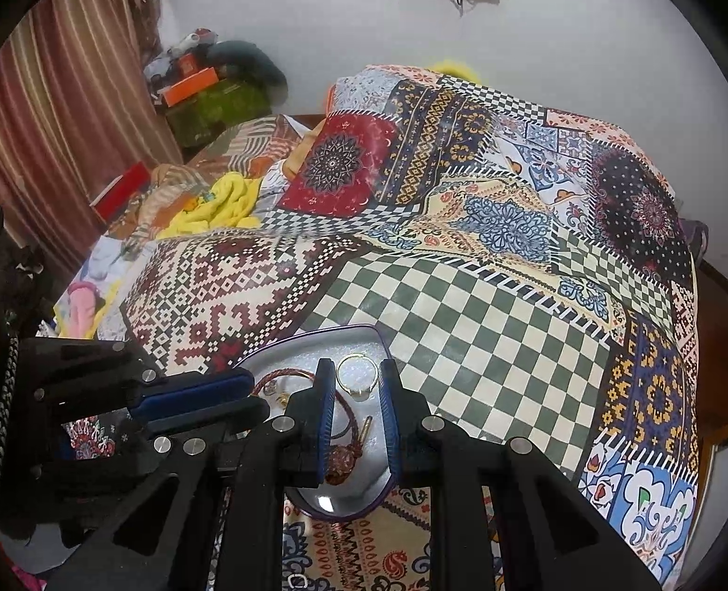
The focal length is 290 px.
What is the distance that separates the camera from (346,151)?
1.457 feet

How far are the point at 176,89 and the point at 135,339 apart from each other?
141.5cm

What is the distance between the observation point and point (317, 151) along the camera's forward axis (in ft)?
1.545

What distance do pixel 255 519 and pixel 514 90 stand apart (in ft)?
4.491

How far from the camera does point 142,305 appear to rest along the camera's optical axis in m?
0.219

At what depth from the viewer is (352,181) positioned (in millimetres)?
435

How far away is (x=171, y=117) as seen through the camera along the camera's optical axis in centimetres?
111.5

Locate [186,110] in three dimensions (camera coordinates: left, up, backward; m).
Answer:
(0.902, 0.961, -1.047)

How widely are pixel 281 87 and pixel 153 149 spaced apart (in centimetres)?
84.4

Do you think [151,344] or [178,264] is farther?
[178,264]

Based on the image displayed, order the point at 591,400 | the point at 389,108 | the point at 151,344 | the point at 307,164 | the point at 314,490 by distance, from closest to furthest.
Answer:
the point at 314,490, the point at 591,400, the point at 151,344, the point at 389,108, the point at 307,164

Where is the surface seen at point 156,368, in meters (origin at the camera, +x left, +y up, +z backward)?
(0.158, -0.055, -0.174)

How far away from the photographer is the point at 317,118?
0.752 m

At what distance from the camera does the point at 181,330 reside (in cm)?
20.2

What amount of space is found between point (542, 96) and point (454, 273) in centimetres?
121.2

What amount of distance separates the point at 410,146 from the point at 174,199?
667mm

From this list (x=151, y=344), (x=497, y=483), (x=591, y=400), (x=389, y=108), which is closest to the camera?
(x=497, y=483)

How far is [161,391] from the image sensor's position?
0.093m

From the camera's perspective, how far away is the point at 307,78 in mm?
1188

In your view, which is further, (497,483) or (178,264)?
(178,264)

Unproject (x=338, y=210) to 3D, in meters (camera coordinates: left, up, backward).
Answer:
(0.038, 0.130, -0.426)

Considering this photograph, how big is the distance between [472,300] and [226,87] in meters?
1.575

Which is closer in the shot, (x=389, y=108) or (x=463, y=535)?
(x=463, y=535)
